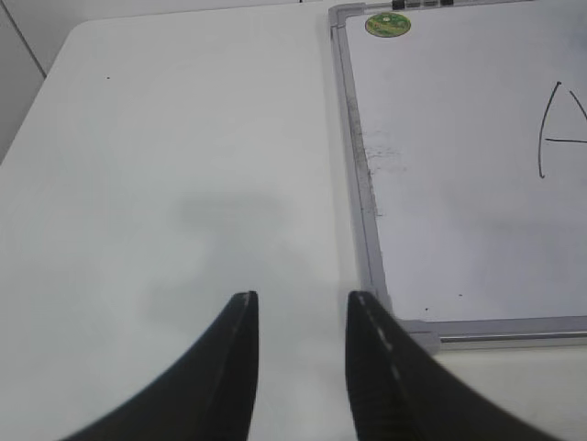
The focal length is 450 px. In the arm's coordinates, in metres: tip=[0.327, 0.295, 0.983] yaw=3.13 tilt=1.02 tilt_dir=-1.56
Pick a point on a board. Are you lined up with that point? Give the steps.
Board: at (477, 138)
Where the gripper would land if lowered straight down: below the picture
Gap right in the picture ≈ 0.163 m
Gap up in the picture ≈ 0.268 m
Picture right, in the arm's axes = (cos(yaw), sin(yaw)) = (cos(3.13), sin(3.13)) = (-1.000, 0.012)
Picture up, in the arm's axes = (-sin(yaw), cos(yaw)) = (-0.012, -1.000)
Move = gap right · picture right + gap up · picture up = 0.163 · (-1.000, 0.012) + 0.268 · (-0.012, -1.000) = (-0.166, -0.266) m
New position = tip + move = (0.327, 0.295) + (-0.166, -0.266) = (0.161, 0.029) m
Distance to move = √((-0.166)² + (-0.266)²) = 0.314 m
Lined up (within 0.02 m)? 0.314 ≥ 0.02, so no
